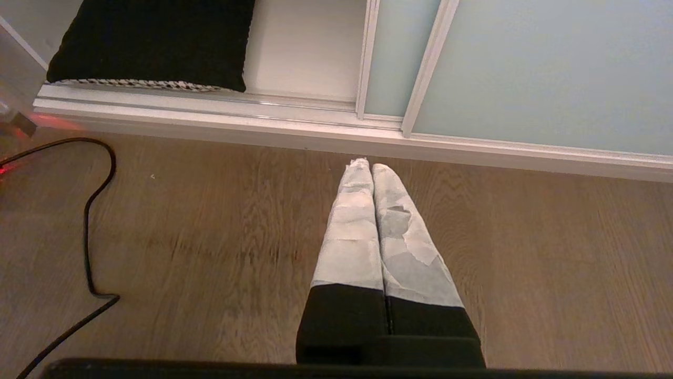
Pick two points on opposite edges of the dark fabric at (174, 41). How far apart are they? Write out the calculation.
Real size ≈ 40.8 cm
Edges: (63, 36), (246, 45)
Apparent size = √((246 - 63)² + (45 - 36)²) = 183 px
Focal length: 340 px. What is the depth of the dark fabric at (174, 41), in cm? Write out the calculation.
Distance = focal length × real size / apparent size = 340 × 40.8 / 183 = 75.8 cm
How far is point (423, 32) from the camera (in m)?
0.56
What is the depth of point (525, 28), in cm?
51.3
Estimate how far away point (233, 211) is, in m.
0.75
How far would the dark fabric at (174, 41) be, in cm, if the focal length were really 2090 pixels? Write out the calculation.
Distance = focal length × real size / apparent size = 2090 × 40.8 / 183 = 466.0 cm
